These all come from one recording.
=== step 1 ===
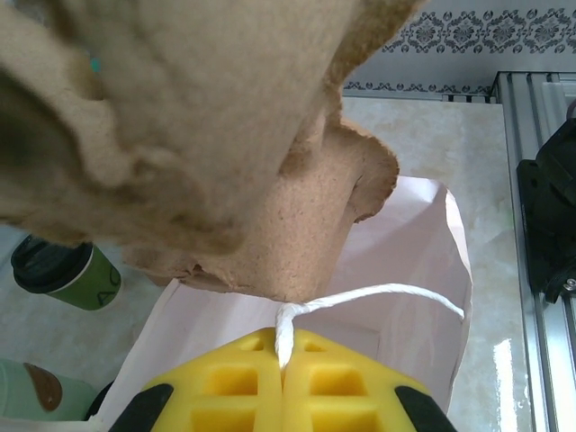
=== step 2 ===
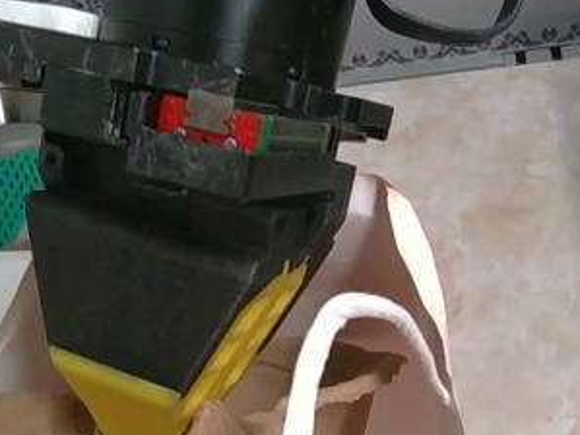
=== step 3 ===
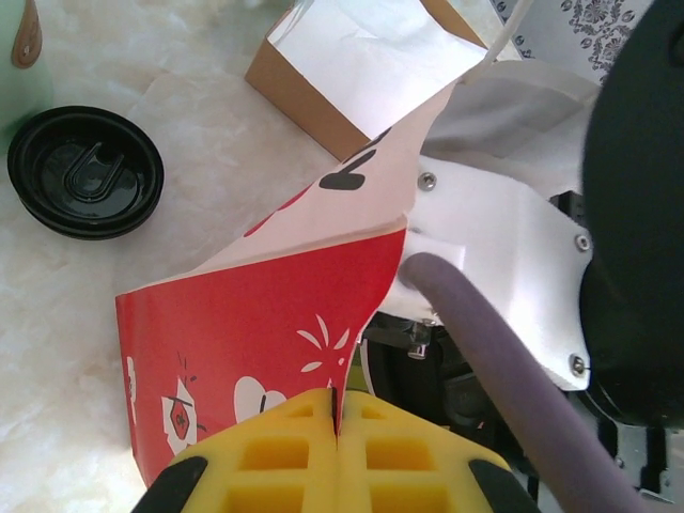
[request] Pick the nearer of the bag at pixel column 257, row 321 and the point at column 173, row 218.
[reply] the bag at pixel column 257, row 321
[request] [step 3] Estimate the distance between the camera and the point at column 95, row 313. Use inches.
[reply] 11.5 inches
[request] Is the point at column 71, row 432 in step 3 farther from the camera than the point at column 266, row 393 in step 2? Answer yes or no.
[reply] yes
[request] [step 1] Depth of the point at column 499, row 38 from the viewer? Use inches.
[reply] 22.6 inches
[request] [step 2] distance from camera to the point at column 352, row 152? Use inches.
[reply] 24.6 inches
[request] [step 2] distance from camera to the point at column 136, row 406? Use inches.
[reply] 6.8 inches
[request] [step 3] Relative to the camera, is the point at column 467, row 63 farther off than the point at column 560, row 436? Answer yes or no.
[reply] yes
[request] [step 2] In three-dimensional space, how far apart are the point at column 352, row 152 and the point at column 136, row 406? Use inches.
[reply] 18.5 inches
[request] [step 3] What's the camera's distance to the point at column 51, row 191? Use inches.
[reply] 10.9 inches
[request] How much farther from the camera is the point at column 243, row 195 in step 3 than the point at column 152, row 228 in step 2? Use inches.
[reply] 7.8 inches
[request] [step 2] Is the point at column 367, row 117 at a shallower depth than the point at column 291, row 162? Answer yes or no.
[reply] no
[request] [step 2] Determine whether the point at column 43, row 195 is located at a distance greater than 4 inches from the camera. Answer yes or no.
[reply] yes
